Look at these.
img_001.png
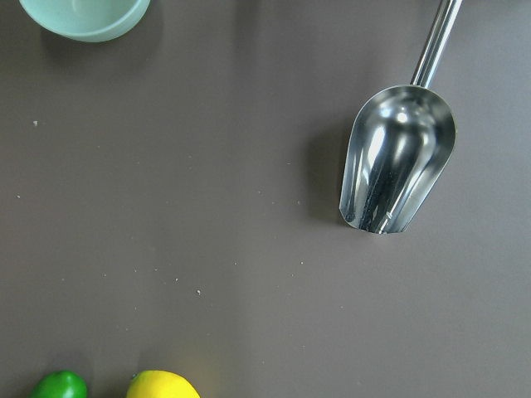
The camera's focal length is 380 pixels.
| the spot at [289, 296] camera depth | 401 millimetres |
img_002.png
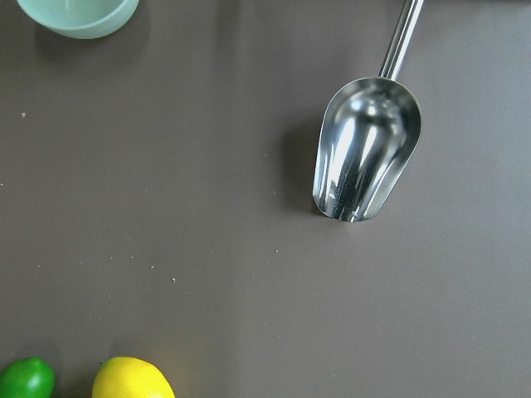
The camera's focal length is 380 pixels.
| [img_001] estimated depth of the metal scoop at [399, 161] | 378 millimetres |
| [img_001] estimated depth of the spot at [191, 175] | 408 millimetres |
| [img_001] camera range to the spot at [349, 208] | 384 millimetres |
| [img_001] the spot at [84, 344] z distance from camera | 408 millimetres |
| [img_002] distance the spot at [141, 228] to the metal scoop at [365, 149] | 251 millimetres |
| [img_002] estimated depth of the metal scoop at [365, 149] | 395 millimetres |
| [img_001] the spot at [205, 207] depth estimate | 407 millimetres |
